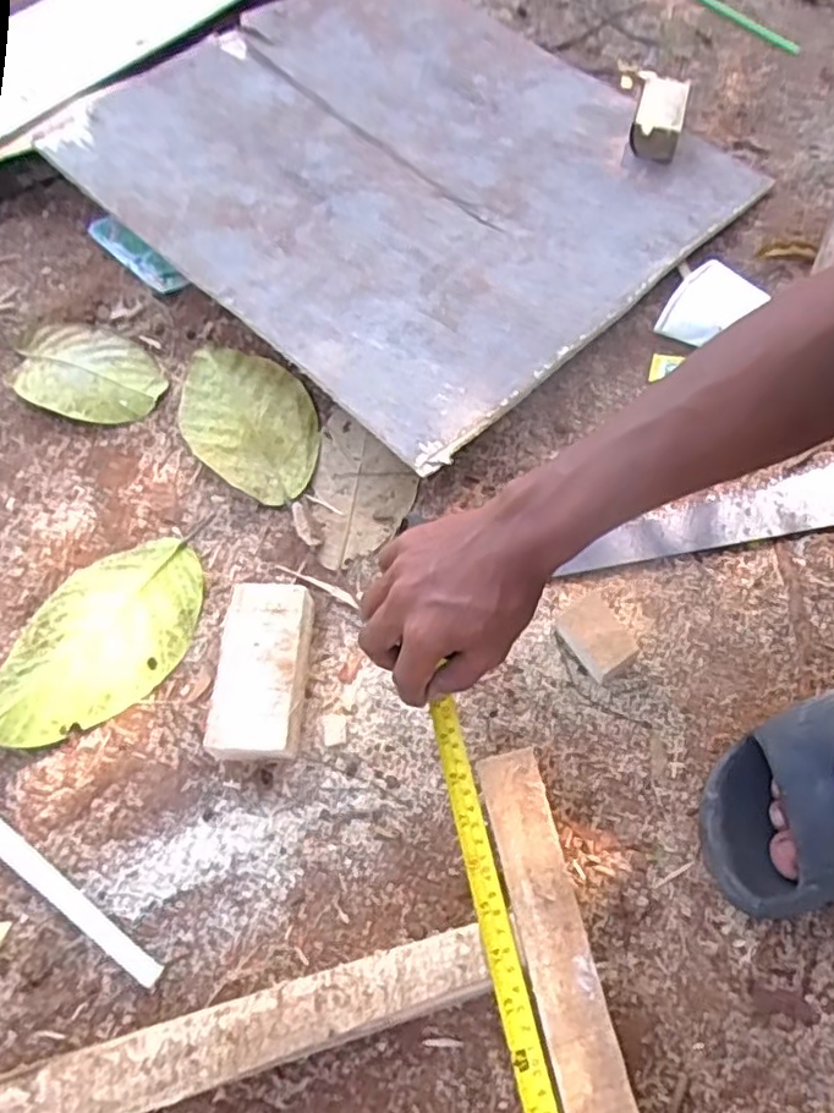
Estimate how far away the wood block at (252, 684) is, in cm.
54.1
